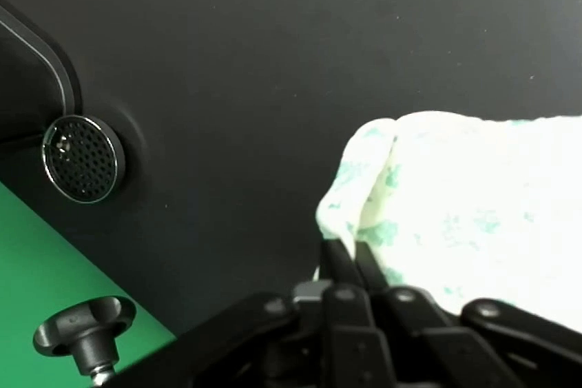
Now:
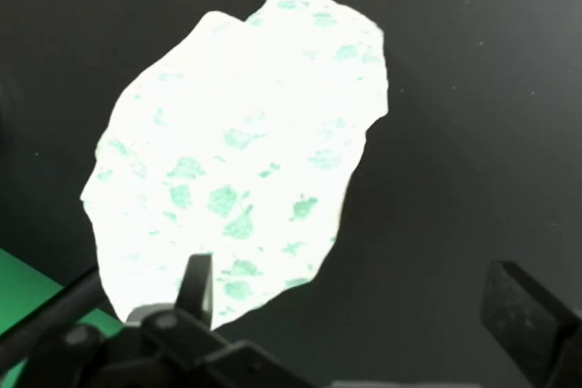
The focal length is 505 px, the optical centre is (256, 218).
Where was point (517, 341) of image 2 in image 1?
on the gripper
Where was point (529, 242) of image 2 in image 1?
out of view
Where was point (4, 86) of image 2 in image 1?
[152, 147]
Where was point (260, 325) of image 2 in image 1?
out of view
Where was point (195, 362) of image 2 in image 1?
on the gripper
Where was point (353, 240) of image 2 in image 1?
hidden
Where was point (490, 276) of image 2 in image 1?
on the gripper
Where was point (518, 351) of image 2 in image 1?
on the gripper
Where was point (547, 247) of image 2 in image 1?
out of view
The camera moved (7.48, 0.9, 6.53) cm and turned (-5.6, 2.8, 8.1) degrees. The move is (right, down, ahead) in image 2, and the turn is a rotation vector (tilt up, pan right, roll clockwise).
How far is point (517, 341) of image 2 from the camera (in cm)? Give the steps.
Same point in image 1: it moves with the camera, so can't triangulate
Depth ≈ 14.0 cm
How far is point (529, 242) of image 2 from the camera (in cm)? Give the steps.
Same point in image 1: out of view, so can't triangulate
Depth ≈ 39.2 cm
